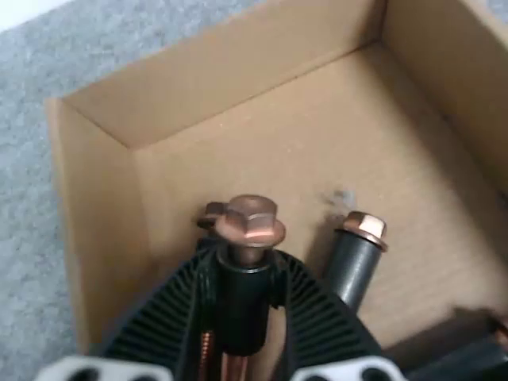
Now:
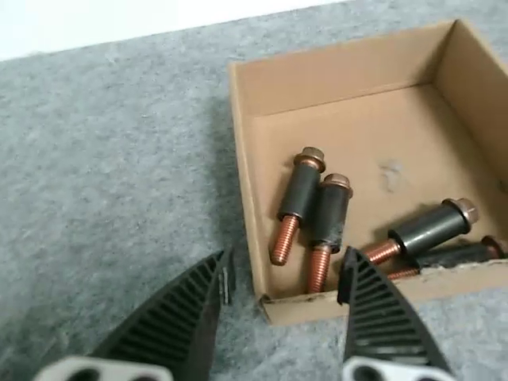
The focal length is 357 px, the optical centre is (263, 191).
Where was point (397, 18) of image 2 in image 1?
out of view
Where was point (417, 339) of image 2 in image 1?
on the gripper
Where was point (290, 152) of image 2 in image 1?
[195, 201]
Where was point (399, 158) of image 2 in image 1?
[351, 180]
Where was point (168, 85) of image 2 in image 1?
[16, 118]
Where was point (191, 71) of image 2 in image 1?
[44, 87]
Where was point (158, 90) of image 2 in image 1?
[3, 131]
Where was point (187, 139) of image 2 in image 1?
[51, 203]
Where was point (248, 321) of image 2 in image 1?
out of view
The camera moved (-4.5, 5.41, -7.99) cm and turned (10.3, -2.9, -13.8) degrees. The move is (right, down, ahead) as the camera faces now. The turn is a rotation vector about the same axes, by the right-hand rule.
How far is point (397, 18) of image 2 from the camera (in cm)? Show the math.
Same point in image 1: out of view, so can't triangulate
Estimated depth ~ 32.6 cm
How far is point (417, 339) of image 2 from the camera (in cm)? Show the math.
Same point in image 1: it moves with the camera, so can't triangulate
Estimated depth ~ 8.4 cm
